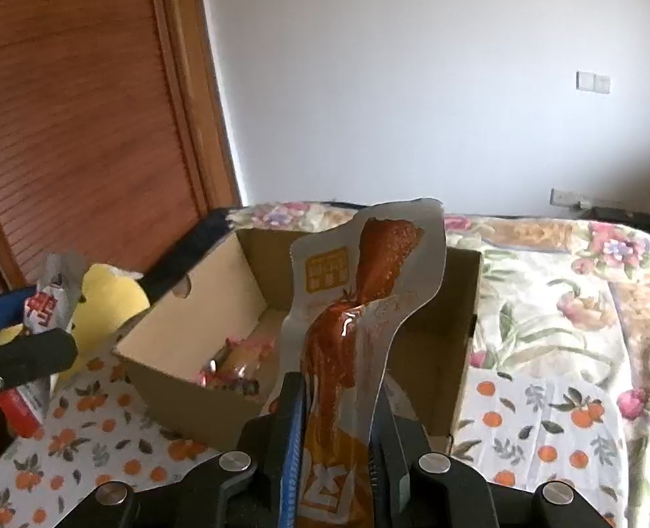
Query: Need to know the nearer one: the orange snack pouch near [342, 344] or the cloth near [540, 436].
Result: the orange snack pouch
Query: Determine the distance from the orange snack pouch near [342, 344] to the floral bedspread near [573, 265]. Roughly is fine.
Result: 111 cm
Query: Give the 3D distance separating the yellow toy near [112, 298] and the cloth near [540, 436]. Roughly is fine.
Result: 72 cm
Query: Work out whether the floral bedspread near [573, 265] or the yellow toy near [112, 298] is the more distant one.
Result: the floral bedspread
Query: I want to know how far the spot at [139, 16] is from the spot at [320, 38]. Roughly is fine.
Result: 110 cm
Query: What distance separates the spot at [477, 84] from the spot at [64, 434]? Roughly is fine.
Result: 193 cm
